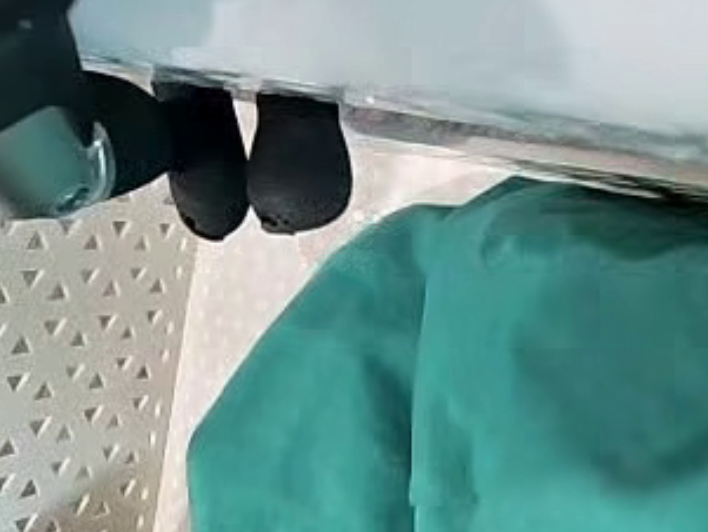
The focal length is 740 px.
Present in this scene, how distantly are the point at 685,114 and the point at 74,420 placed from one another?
21.0 centimetres

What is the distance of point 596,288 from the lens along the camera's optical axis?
0.101 m

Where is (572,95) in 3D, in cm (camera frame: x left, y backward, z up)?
(-1.6, -5.5, 1.3)

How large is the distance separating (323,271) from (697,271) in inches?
3.06

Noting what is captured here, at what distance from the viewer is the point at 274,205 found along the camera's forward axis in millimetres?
104

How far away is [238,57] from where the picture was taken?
2.79 inches

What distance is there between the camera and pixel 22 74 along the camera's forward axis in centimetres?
7.0

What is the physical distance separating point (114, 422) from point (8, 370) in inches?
1.80

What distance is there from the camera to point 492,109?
61 millimetres

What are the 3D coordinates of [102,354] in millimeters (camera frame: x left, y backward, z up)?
(76, -226, -26)

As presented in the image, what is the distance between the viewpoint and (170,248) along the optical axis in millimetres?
236

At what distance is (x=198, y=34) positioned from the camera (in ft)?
0.237

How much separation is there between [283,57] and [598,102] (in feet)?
0.095

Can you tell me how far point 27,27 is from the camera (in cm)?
6.4

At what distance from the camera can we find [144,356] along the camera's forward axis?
0.788 feet

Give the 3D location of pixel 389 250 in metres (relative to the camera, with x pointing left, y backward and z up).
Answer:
(-0.007, -0.149, 0.003)
